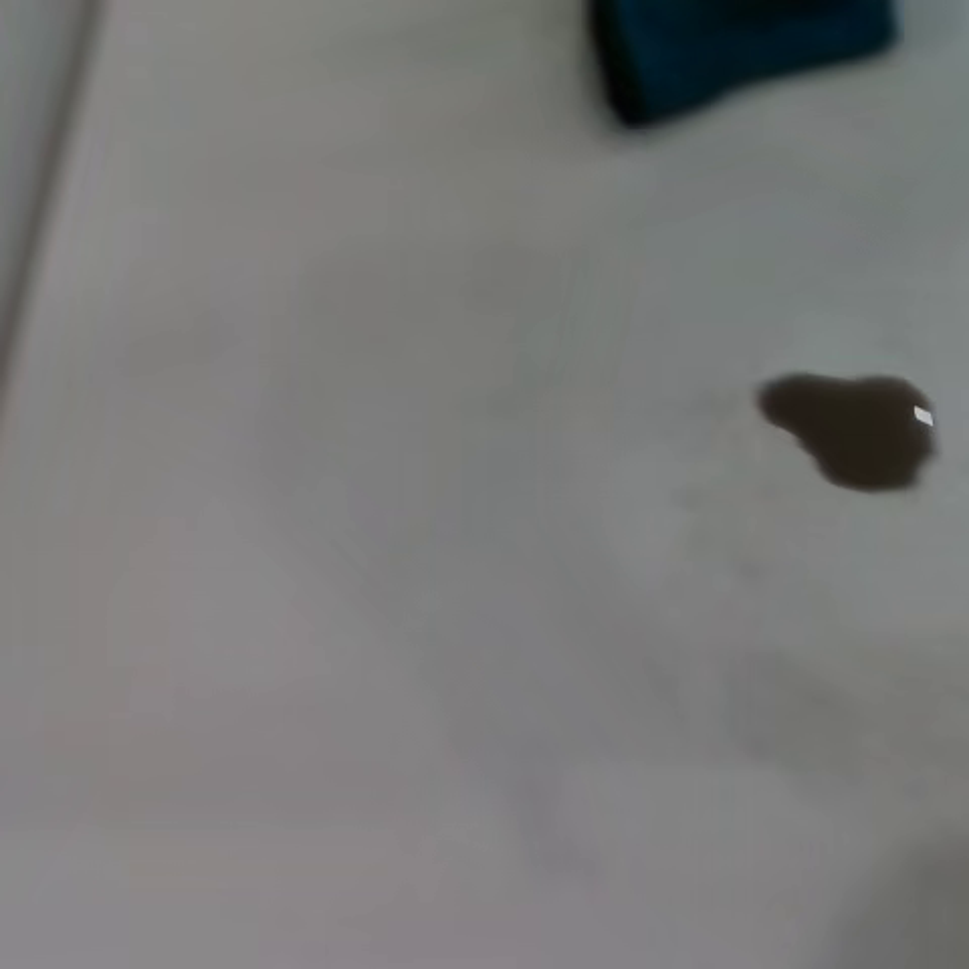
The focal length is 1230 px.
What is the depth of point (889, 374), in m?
0.396
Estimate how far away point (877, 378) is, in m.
0.396
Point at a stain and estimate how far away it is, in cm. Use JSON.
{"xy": [863, 428], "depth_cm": 39.0}
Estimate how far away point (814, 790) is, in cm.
34.5
